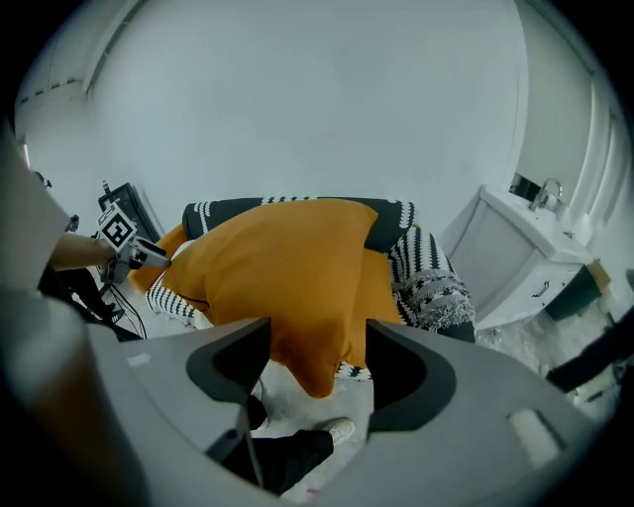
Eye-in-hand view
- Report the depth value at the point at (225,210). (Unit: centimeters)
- 84.4 centimeters.
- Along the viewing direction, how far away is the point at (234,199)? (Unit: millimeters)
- Somewhere near 846 millimeters.
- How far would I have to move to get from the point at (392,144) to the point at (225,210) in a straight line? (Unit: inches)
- About 38.9 inches.
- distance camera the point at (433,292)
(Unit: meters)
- About 0.416 meters.
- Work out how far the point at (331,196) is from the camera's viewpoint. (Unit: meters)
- 0.763 meters or so.
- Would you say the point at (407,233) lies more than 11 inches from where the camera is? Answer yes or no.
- Yes.
